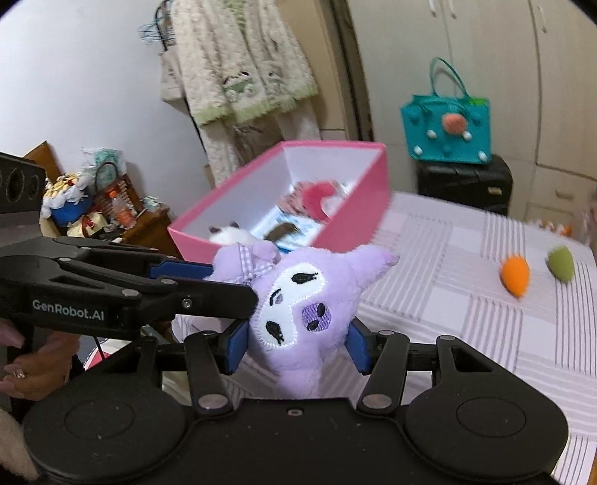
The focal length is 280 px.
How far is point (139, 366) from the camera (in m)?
0.072
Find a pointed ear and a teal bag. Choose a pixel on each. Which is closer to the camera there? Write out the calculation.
Pointed ear: pixel (369, 261), depth ≈ 15.5 cm
Teal bag: pixel (425, 122), depth ≈ 72.2 cm
Depths: 15.5 < 72.2
Closer to the camera: pointed ear
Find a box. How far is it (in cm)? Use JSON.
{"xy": [253, 191], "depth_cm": 45.0}
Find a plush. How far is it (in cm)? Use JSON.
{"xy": [309, 293], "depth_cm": 14.1}
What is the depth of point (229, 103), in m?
0.843
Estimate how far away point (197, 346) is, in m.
0.094
